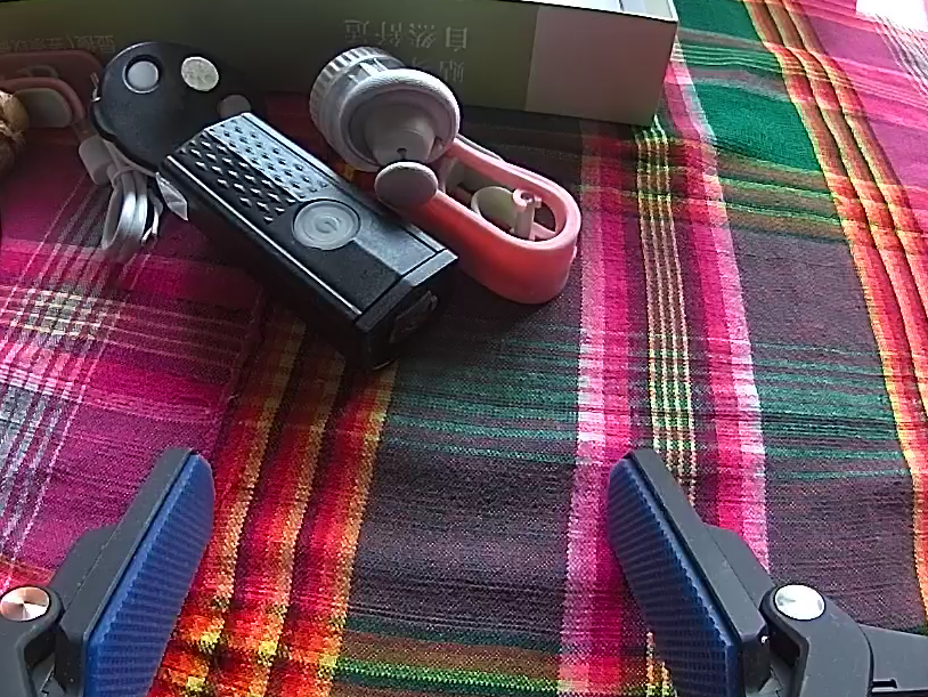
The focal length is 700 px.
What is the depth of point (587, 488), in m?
0.12
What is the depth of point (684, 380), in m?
0.14
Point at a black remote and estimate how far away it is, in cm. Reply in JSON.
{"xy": [361, 273], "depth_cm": 12.8}
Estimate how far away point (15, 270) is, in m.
0.16
